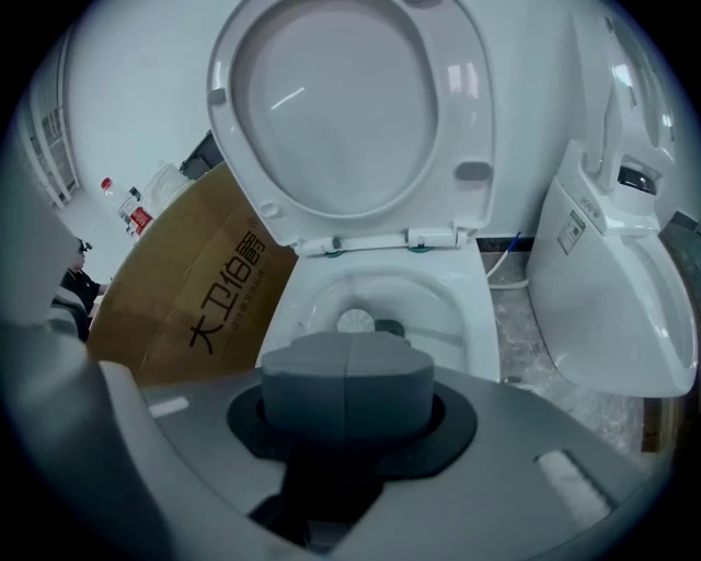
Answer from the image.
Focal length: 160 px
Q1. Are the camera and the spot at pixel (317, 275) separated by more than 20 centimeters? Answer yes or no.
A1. yes

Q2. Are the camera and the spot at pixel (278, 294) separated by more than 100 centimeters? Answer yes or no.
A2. no

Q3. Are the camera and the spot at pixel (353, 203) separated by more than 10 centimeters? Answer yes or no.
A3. yes

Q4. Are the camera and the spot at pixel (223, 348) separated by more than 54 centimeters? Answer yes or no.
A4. no

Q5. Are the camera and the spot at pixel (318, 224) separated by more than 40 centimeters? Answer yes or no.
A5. no

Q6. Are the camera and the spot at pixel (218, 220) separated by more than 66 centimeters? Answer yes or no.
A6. no

